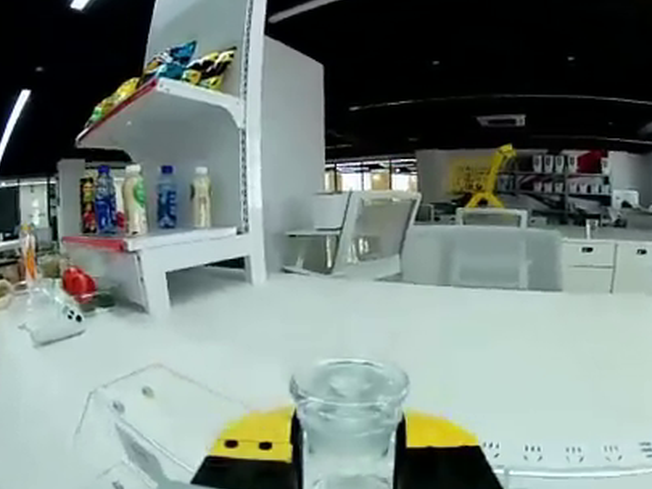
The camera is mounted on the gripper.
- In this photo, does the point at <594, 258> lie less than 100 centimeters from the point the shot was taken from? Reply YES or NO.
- NO
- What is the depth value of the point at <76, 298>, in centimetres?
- about 61.9 centimeters
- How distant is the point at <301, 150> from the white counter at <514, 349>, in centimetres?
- about 303.7 centimeters
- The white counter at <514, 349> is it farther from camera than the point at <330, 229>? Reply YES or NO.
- NO
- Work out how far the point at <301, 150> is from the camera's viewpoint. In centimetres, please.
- about 323.4 centimeters
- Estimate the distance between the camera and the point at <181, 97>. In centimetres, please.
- about 72.9 centimeters
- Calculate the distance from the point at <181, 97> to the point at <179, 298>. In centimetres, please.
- about 50.9 centimeters
